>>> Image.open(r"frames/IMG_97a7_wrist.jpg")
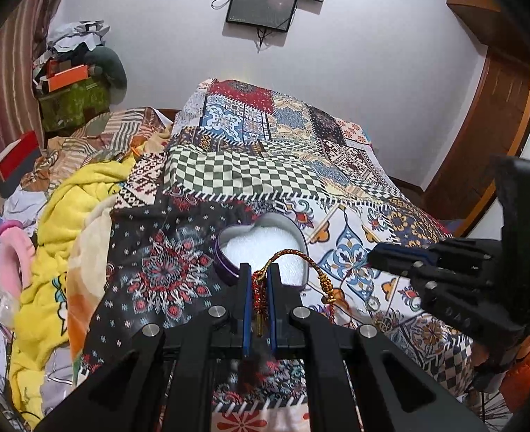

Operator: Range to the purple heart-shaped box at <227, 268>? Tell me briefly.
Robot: 19.7 cm, roughly.
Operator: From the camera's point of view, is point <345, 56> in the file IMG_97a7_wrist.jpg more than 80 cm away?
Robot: Yes.
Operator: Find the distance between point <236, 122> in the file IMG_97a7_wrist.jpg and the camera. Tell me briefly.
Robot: Approximately 59.6 cm.
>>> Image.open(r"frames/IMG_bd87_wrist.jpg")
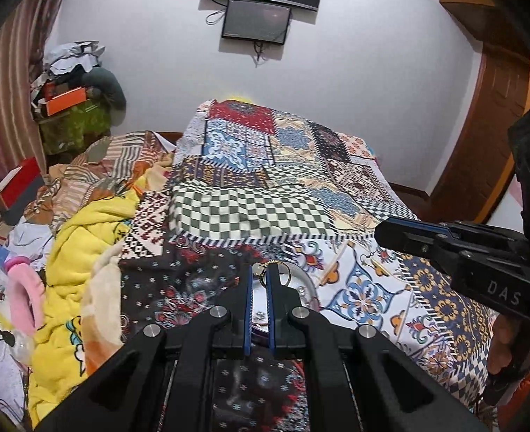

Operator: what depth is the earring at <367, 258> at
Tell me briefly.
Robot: About 29.8 cm.
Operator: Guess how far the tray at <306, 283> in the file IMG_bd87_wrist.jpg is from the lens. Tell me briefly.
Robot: 23.7 cm from the camera.
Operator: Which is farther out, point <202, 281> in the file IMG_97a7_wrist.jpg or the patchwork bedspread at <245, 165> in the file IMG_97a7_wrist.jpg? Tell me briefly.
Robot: It would be the patchwork bedspread at <245, 165> in the file IMG_97a7_wrist.jpg.
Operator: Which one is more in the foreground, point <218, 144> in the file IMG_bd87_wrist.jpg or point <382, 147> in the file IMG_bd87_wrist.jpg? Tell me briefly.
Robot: Point <218, 144> in the file IMG_bd87_wrist.jpg, it seems.
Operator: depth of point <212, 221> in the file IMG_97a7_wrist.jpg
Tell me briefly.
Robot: Around 26.1 cm.
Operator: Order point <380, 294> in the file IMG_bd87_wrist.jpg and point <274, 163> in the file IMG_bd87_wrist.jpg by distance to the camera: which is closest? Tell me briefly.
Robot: point <380, 294> in the file IMG_bd87_wrist.jpg
